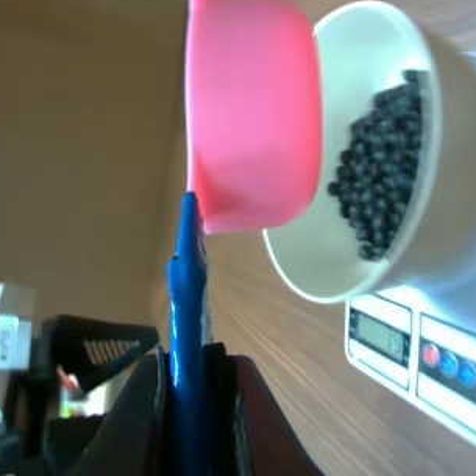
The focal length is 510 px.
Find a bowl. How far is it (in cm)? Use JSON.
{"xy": [373, 44], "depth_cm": 30.6}
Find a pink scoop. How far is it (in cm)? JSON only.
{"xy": [253, 72], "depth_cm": 13.1}
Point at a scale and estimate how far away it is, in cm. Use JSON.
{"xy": [450, 344], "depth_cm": 28.9}
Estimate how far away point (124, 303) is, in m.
1.049
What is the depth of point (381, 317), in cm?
34.7
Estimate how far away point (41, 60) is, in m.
0.963
